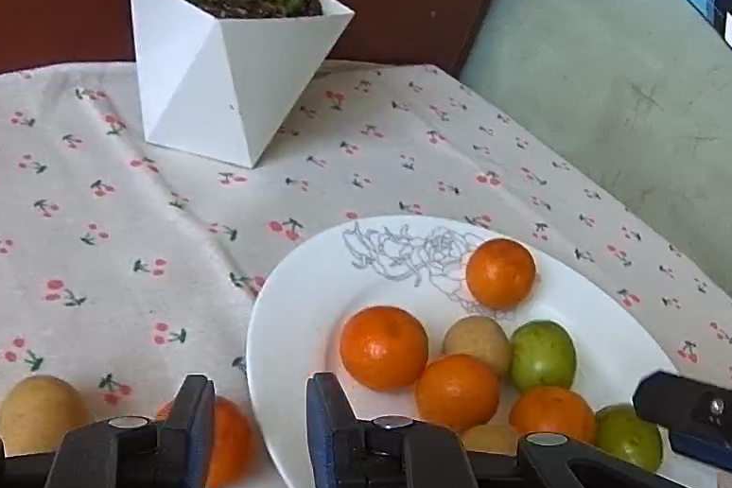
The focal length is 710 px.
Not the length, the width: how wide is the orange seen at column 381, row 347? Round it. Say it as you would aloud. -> Three centimetres
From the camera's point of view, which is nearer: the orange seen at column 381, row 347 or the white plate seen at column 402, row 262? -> The orange
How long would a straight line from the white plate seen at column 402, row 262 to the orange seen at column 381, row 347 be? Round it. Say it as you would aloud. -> Seven centimetres
